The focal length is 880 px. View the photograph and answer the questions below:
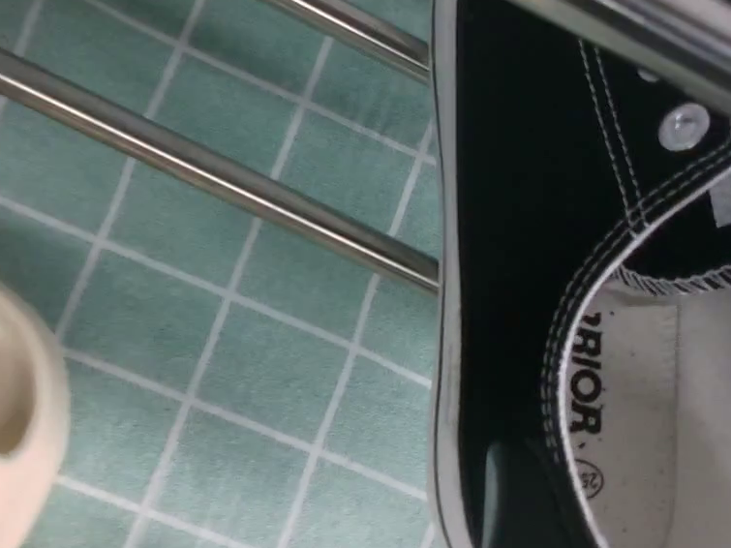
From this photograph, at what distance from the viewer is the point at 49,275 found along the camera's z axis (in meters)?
0.297

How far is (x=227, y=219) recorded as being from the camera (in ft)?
1.025

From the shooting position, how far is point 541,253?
0.175m

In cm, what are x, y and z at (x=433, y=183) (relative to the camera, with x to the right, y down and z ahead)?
(2.5, -3.4, 33.1)

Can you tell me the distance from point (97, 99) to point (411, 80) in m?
0.133

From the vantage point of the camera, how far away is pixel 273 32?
32.8 cm

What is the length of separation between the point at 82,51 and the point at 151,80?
0.025 meters

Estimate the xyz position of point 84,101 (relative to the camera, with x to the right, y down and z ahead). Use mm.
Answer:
(-77, -47, 241)

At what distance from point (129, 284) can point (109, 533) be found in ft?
0.277

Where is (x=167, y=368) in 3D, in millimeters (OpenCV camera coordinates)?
(-68, 33, 300)

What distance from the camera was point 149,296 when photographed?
30.3 cm

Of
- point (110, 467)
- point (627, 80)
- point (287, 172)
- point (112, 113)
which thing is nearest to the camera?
point (627, 80)

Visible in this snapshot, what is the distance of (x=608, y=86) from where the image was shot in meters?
0.174

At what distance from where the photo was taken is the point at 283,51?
0.327 metres

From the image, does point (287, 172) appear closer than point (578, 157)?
No

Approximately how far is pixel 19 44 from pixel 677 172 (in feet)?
0.757

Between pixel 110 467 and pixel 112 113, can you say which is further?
pixel 110 467

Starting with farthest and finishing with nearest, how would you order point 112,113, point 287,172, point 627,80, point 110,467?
point 287,172, point 110,467, point 112,113, point 627,80

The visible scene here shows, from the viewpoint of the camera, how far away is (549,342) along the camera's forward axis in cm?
17.1

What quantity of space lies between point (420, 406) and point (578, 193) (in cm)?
15.7

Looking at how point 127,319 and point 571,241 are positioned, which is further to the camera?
point 127,319

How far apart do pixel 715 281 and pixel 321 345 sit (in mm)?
153

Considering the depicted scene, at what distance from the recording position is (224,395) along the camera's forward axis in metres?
0.302
